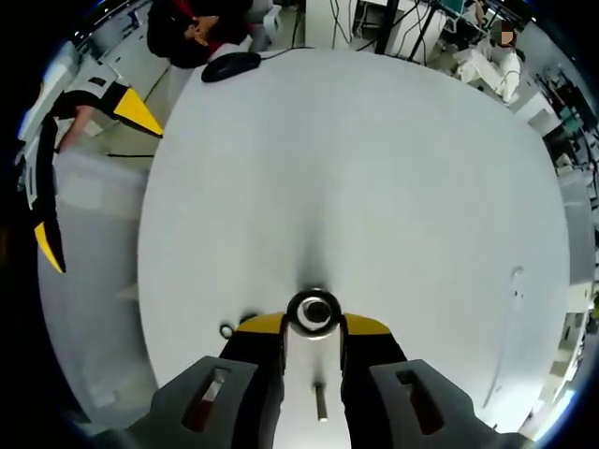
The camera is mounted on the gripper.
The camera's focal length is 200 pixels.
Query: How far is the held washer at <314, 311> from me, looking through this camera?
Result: 0.125 meters.
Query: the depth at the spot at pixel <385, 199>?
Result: 0.204 meters.
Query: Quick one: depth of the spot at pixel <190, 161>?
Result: 0.217 meters.
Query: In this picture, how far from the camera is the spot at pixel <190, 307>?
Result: 0.184 meters.
